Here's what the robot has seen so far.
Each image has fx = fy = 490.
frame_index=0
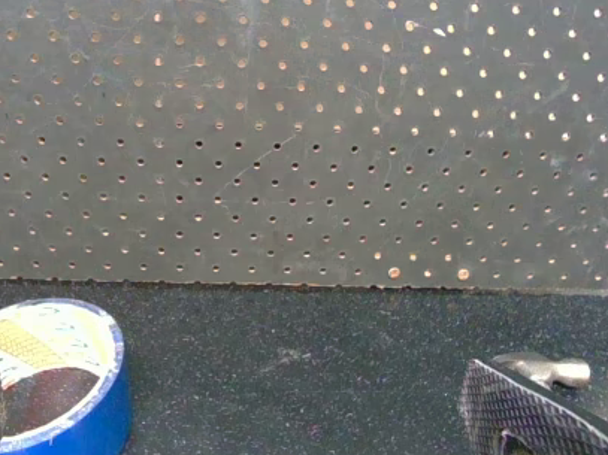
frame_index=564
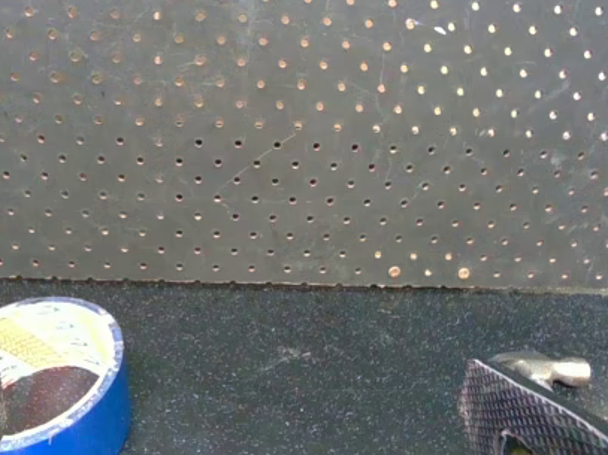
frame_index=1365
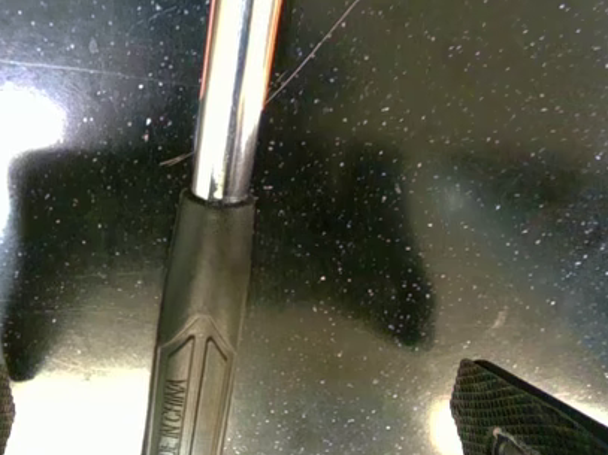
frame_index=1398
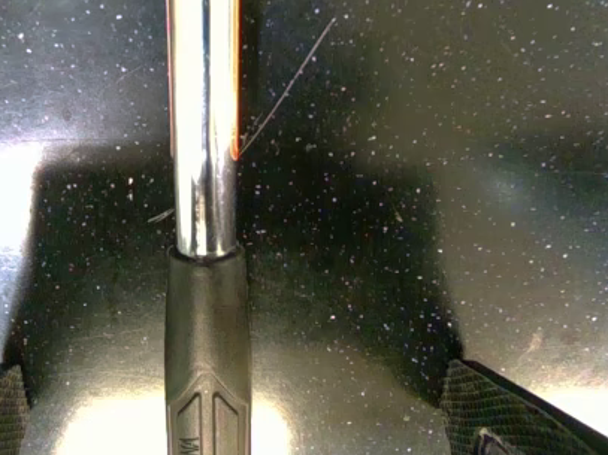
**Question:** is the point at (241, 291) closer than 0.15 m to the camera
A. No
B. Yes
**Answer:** B.

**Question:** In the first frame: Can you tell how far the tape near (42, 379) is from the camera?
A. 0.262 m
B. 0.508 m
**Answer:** A.

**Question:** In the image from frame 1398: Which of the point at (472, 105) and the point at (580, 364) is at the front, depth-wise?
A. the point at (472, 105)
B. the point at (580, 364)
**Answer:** A.

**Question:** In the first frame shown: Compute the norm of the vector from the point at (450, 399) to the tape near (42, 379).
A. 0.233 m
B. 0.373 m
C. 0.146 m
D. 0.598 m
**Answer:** A.

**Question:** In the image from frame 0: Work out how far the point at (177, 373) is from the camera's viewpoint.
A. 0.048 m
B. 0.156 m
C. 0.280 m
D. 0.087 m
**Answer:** C.

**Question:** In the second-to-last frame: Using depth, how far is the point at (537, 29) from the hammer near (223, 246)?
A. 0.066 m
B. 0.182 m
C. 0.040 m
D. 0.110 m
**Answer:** A.

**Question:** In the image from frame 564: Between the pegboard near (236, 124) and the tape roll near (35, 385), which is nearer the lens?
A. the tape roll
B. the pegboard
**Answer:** A.

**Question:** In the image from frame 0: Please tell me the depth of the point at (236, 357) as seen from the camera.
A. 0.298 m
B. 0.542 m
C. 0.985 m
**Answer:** A.

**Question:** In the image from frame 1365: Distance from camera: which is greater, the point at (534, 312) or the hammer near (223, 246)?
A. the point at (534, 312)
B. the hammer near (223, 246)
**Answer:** A.

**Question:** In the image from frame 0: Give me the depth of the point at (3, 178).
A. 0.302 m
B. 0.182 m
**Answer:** A.

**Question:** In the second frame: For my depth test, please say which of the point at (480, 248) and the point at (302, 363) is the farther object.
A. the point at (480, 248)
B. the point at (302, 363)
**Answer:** A.

